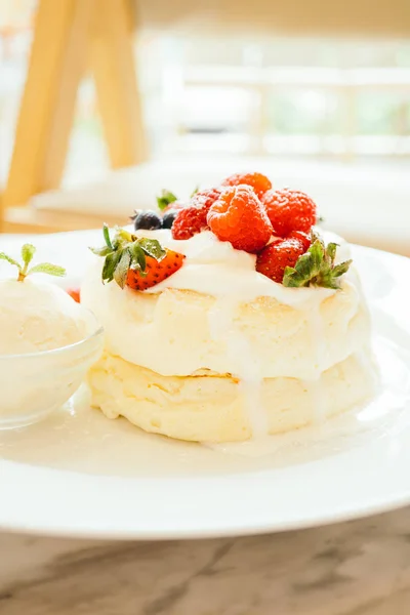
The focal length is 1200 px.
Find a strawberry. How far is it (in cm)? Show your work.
Pixel: (136, 260)
Edge pixels: (91, 250), (179, 268)
Size in the image = sqrt((179 - 91)^2 + (268 - 250)^2) = 90 px
True size: about 3.6 cm
Distance = focal length * true size / size in the image = 1200 * 3.6 / 90 = 48.0 cm
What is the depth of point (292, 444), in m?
0.464
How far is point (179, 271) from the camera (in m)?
0.483
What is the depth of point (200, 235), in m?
0.496
